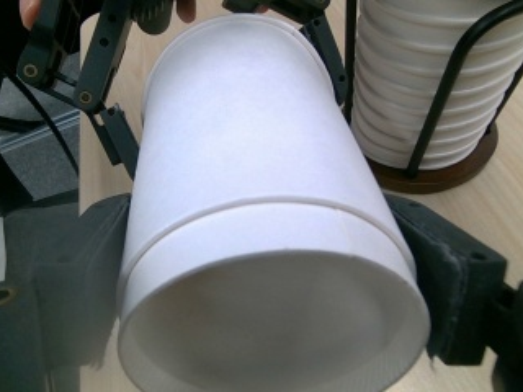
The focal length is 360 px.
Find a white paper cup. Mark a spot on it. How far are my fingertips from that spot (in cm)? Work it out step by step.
Where the fingertips would meet: at (249, 216), depth ≈ 11.2 cm
White paper cup: at (272, 301), depth ≈ 7.3 cm
Forward = object depth - fingertip depth = 7.3 - 11.2 = -3.9 cm
Right of the fingertips ≈ 0.2 cm
Down from the fingertips ≈ 1.5 cm
Straight-line distance = √(forward² + right² + down²) = √((-3.9)² + 0.2² + 1.5²) = 4.2 cm
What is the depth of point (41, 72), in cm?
13.9
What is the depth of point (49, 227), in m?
0.400
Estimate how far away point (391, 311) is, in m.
0.072
